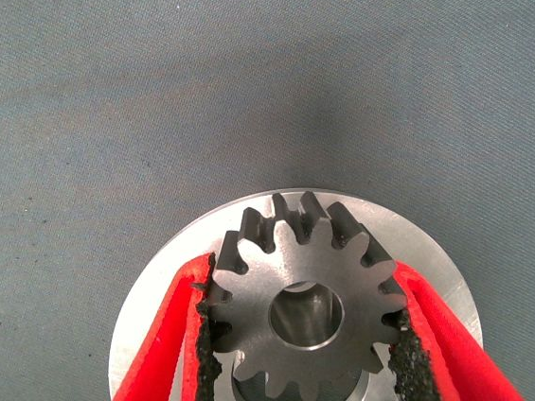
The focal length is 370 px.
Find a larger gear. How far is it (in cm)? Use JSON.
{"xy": [305, 291], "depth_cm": 8.7}
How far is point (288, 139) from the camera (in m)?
0.13
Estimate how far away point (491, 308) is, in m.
0.15
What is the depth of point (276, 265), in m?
0.07
